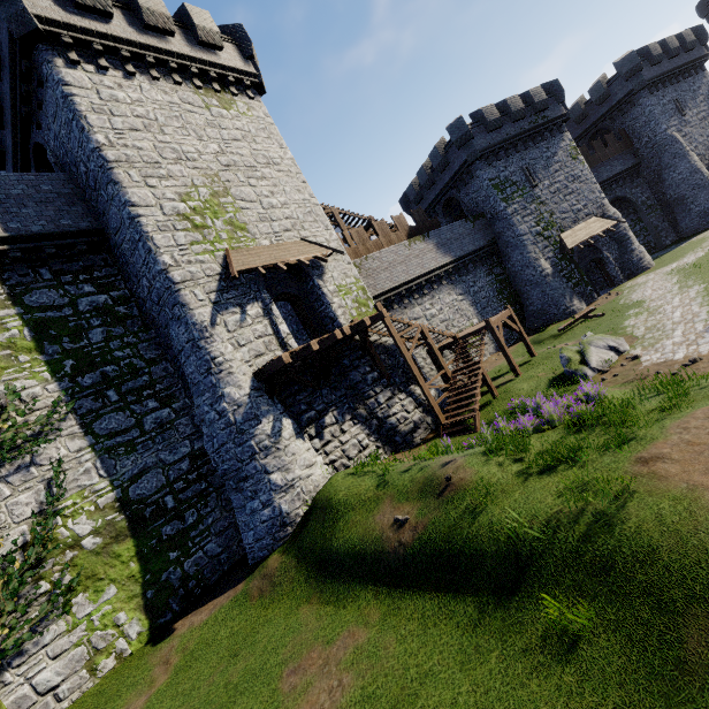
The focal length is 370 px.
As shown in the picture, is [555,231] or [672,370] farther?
[555,231]

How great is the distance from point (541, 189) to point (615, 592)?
31.3 meters

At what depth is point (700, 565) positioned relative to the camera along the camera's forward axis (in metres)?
4.52

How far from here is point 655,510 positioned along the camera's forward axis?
218 inches

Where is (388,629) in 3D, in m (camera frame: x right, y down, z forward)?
(0.68, 5.49, 7.36)

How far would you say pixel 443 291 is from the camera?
26294mm

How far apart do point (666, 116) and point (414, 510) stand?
4484 centimetres

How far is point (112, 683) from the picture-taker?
10075 mm

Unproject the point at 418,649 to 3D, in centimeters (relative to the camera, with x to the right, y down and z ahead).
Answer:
(113, 523, 653)

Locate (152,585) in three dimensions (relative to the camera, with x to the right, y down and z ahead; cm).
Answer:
(-656, 748, 1187)

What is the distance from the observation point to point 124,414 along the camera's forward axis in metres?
13.1

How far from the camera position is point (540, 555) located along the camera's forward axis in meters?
6.25

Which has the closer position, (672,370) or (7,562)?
(7,562)

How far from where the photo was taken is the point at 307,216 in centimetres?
1876

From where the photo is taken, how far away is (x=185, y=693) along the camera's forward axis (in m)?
8.71

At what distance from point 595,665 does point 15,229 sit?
1863cm

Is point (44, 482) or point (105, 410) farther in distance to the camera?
point (105, 410)

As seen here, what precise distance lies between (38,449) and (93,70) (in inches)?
549

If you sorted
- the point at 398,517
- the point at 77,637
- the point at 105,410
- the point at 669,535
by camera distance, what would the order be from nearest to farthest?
the point at 669,535 < the point at 398,517 < the point at 77,637 < the point at 105,410

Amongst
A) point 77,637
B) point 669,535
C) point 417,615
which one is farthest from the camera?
point 77,637

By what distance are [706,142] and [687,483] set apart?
45836 millimetres

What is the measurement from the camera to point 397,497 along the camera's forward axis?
33.4ft

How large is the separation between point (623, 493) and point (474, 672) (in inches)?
146
